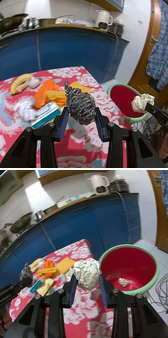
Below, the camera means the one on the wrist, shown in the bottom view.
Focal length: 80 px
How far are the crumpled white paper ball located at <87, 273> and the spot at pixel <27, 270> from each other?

17.4 cm.

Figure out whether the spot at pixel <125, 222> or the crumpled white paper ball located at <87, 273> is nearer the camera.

The crumpled white paper ball located at <87, 273>.

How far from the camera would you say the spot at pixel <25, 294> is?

29.2 cm.

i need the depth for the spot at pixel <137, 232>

98.8 cm.

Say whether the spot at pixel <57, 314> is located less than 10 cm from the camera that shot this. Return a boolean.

True

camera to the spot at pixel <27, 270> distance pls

17.3 cm.

